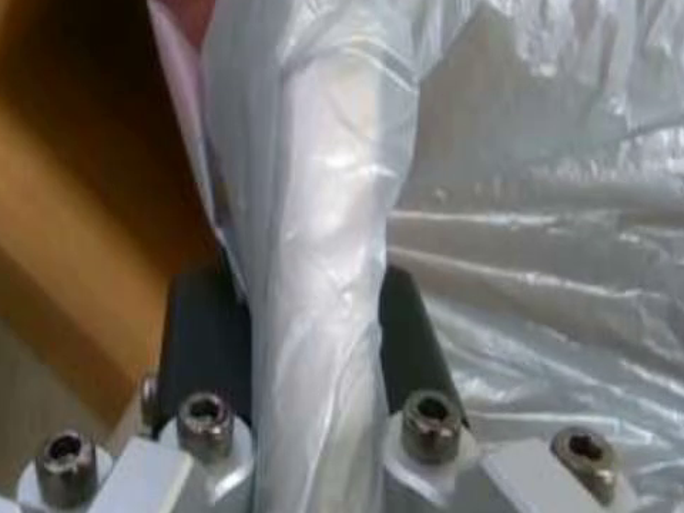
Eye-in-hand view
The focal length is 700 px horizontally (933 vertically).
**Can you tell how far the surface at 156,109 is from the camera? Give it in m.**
0.599

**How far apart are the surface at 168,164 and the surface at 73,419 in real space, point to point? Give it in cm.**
18.6

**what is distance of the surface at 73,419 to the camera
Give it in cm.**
48.3

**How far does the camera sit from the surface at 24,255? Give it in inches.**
17.5

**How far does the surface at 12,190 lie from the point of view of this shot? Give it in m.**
0.454

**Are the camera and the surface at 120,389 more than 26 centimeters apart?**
yes

